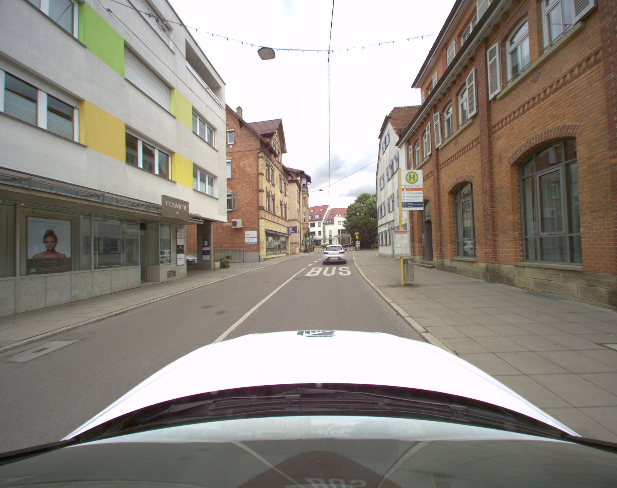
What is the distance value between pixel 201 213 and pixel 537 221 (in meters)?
13.8

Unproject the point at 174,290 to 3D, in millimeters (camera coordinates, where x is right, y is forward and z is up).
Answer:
(-4990, 8334, -1686)

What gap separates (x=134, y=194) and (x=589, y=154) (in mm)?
12885

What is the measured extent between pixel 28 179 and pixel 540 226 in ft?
40.4

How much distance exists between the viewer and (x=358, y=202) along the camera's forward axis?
5932cm

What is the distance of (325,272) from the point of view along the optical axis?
12326 mm

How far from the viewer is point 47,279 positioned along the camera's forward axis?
5.98 m

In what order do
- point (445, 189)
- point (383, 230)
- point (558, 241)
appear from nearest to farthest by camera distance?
point (558, 241), point (445, 189), point (383, 230)

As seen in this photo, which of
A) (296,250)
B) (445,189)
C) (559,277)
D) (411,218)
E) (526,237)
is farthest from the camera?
(296,250)

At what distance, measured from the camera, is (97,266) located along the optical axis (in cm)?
747

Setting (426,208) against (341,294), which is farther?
(426,208)

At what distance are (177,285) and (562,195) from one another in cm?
1227

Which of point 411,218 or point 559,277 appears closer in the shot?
point 559,277

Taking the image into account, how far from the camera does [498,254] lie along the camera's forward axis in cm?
742

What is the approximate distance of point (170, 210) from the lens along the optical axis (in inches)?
350

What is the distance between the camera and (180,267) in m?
11.0

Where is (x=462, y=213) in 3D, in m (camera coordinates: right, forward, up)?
(6.29, 9.69, 1.22)

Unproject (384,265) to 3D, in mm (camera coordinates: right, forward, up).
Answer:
(4269, 13845, -1376)

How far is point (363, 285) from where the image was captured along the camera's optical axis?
27.7 ft

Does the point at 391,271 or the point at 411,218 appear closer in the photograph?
the point at 391,271

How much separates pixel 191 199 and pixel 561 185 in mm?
13739

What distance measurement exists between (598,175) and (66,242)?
13.2m

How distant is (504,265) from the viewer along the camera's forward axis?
7.17 metres
